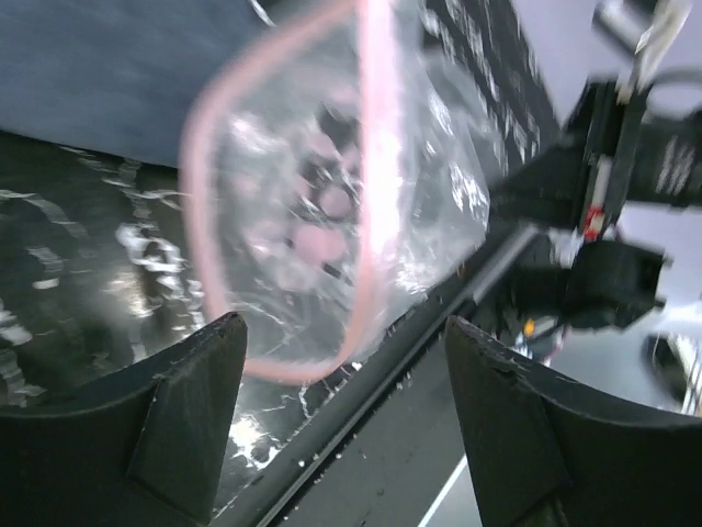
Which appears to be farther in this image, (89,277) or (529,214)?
(529,214)

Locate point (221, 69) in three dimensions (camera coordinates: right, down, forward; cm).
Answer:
(-9.5, -14.3, 30.7)

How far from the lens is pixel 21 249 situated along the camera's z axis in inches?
9.81

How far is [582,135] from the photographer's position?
277 millimetres

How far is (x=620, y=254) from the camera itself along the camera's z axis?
1.318 feet

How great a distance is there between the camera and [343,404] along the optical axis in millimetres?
376

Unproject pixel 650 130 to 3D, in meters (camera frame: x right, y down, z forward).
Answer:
(0.183, -0.084, 0.260)

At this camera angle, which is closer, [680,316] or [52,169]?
[52,169]

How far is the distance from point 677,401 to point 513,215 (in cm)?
69.9

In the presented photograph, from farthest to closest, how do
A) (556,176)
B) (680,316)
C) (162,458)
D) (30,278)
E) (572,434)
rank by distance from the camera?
(680,316) → (556,176) → (30,278) → (162,458) → (572,434)

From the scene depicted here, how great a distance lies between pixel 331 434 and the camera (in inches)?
14.44

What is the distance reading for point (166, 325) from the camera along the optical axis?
292mm

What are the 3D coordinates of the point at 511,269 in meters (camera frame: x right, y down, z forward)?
(0.191, 0.002, 0.512)

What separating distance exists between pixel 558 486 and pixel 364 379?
33.3cm

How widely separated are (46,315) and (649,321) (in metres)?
0.484

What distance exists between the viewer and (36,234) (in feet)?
0.832

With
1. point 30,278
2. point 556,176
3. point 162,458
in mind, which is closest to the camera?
point 162,458

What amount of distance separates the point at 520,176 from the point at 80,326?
1.020 ft

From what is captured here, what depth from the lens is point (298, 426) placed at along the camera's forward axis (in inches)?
13.62

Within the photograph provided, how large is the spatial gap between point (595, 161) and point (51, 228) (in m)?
0.339

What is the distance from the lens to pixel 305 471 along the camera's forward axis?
349 mm

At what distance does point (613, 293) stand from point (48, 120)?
45.4 centimetres

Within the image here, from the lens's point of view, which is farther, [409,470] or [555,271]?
[555,271]
